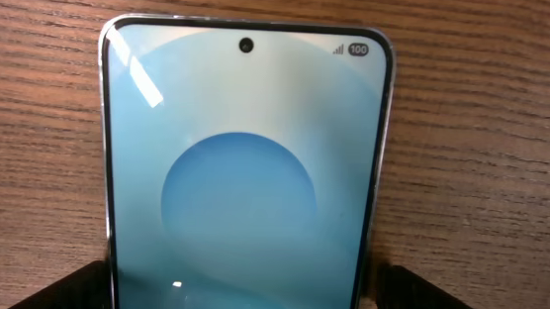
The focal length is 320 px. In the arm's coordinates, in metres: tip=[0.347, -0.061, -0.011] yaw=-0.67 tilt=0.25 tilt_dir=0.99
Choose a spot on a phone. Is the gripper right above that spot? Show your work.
Phone: pixel (244, 101)
Where the gripper would land: (247, 279)
Gap right in the image: about 0.000 m
Gap up in the image: about 0.052 m
Image right, in the arm's axes = (cos(yaw), sin(yaw)) = (cos(-0.67), sin(-0.67)) = (0.784, -0.621)
Image up, in the arm's axes = (-sin(yaw), cos(yaw)) = (0.621, 0.784)
Move = gap right * image right + gap up * image up = 0.000 * (0.784, -0.621) + 0.052 * (0.621, 0.784) = (0.032, 0.041) m
Target = tip + move = (0.347, -0.061) + (0.032, 0.041) = (0.379, -0.020) m
Length of the move = sqrt(0.032^2 + 0.041^2) = 0.052 m
Lined up (within 0.02 m)? 0.052 >= 0.02, so no
